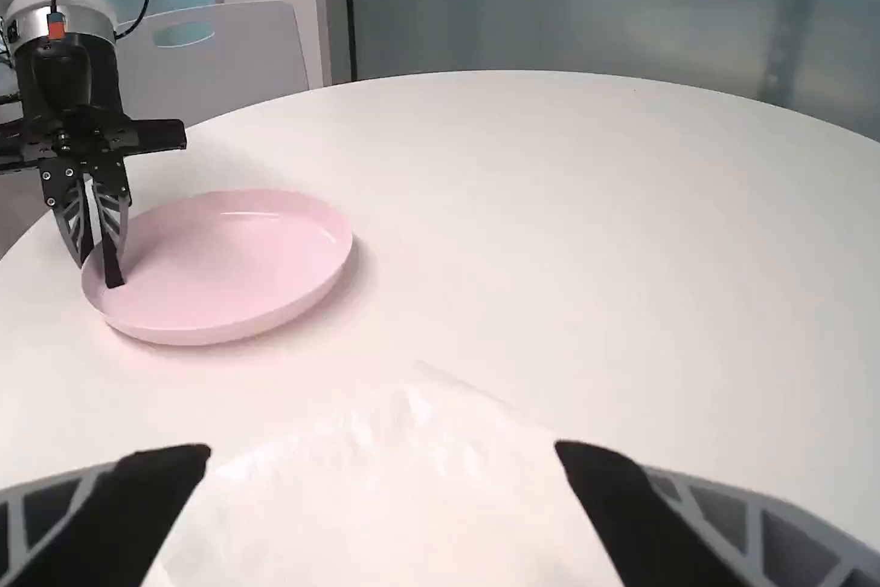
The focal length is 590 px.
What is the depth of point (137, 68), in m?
1.065
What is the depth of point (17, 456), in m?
0.281
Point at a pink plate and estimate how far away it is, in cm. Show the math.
Location: (225, 263)
Endpoints: (85, 295), (352, 239)
Apparent size = √((352 - 85)² + (295 - 239)²) = 273 px
Physical size ≈ 18.8 cm
Distance = focal length × physical size / apparent size = 590 × 18.8 / 273 = 40.6 cm
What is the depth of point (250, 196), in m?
0.480
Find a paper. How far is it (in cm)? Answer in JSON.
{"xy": [397, 580], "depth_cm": 22.3}
